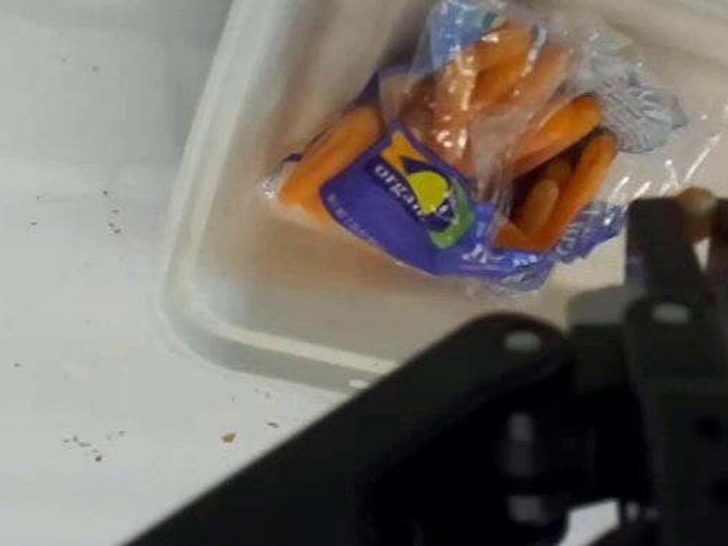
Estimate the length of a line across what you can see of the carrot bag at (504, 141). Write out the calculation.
True size ≈ 8.5 cm
Edges: (417, 269), (590, 17)
Size in pixels = √((590 - 417)² + (269 - 17)²) = 306 px
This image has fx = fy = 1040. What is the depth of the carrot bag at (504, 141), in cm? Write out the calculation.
Depth = focal length × true size / size in pixels = 1040 × 8.5 / 306 = 28.9 cm
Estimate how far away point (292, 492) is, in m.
0.10
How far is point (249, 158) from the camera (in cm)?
29.6
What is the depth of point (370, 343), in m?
0.32
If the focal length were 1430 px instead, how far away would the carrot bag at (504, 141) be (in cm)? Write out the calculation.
Depth = focal length × true size / size in pixels = 1430 × 8.5 / 306 = 39.7 cm
